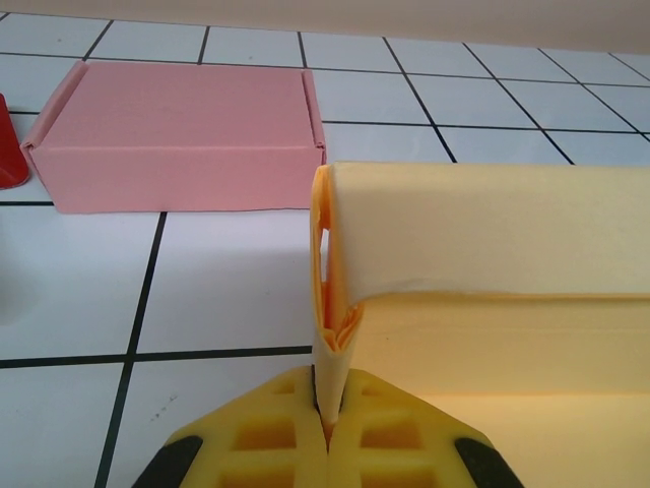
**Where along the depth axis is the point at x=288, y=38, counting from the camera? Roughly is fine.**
Depth: 44cm.

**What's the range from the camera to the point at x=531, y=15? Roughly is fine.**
About 50cm from the camera.

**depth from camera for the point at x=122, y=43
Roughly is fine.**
39cm, roughly.

